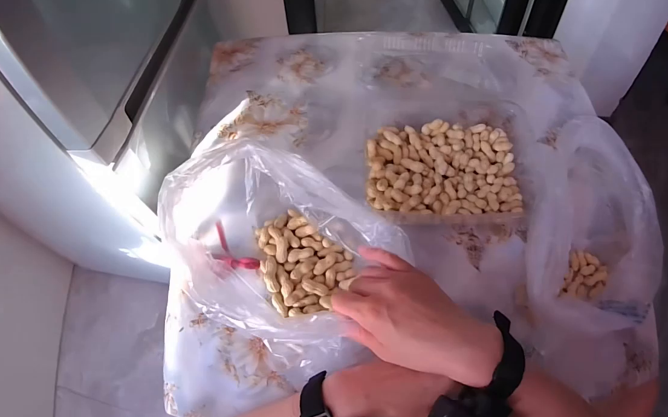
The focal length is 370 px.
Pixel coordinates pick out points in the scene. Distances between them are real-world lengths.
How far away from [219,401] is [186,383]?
0.041 m

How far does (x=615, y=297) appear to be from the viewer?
1.108 ft

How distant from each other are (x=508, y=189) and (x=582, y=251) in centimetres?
13.5

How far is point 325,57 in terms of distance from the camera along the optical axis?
1.821ft

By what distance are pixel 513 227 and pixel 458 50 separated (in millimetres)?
310

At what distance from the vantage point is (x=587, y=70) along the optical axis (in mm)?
908

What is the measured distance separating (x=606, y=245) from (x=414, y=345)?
1.108 ft

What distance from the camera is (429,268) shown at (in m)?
0.416

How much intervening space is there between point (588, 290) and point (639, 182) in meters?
0.145

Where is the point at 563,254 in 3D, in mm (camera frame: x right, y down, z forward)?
(227, 53, 317)

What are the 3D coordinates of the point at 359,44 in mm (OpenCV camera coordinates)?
(41, -251, 528)

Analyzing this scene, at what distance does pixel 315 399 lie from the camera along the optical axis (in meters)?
0.299

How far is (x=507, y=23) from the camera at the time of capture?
1005 mm

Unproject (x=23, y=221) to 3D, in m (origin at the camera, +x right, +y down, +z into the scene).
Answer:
(-0.876, 0.076, 0.778)

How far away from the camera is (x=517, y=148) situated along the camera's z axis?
17.26 inches

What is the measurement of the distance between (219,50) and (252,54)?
6.7cm

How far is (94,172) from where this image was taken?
1.269ft

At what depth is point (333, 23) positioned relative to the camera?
1.474 meters
